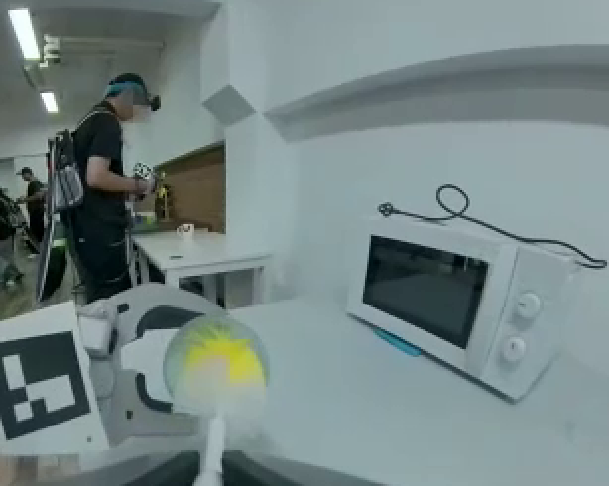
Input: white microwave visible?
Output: yes
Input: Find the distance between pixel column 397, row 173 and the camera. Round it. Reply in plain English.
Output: 1.2 meters.
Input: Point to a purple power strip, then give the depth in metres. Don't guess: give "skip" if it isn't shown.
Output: skip
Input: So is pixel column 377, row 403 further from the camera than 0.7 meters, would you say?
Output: no
